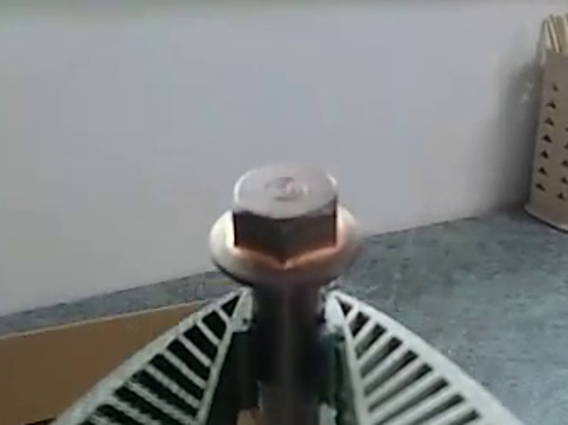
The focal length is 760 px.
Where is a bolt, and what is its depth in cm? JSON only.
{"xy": [282, 206], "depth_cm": 10.2}
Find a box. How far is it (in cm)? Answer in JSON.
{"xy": [12, 383], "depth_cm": 40.4}
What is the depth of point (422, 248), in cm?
65.5
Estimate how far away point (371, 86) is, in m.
0.620
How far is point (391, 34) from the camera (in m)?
0.612
